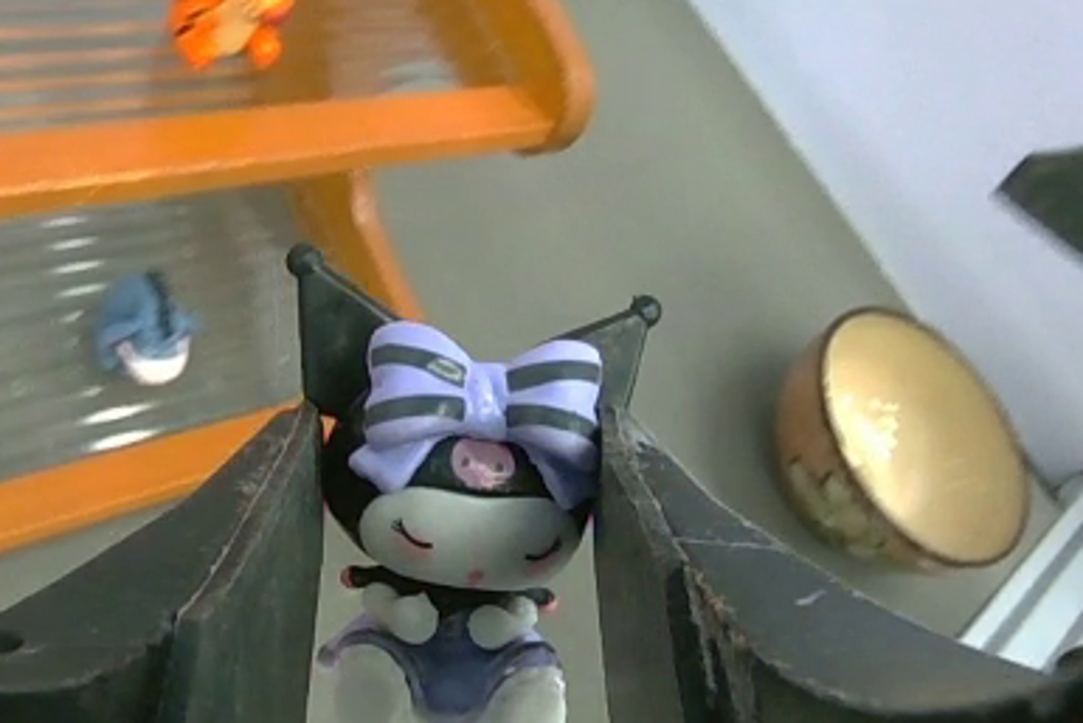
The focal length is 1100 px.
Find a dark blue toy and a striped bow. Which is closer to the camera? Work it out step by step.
Dark blue toy: pixel (144, 330), depth ≈ 36.3 cm
Striped bow: pixel (431, 395), depth ≈ 13.0 cm
Depths: 13.0 < 36.3
Closer: striped bow
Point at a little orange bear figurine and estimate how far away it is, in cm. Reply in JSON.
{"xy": [232, 1], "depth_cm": 27.9}
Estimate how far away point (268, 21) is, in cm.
27.4
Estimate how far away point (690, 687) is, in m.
0.079
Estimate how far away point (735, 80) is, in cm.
69.5
